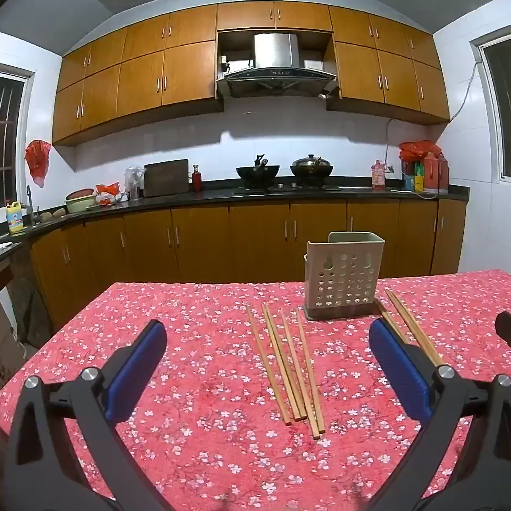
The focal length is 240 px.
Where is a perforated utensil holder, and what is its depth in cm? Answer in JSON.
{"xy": [341, 266], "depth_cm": 39.2}
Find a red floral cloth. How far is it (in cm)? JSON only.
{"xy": [207, 433], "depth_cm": 20.5}
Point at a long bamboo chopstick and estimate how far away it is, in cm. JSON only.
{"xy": [253, 325], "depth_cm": 41.1}
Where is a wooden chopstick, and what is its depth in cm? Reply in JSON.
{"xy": [293, 352], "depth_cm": 33.6}
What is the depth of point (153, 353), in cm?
9.6
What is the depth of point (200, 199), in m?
1.46
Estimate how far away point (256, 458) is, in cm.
17.7
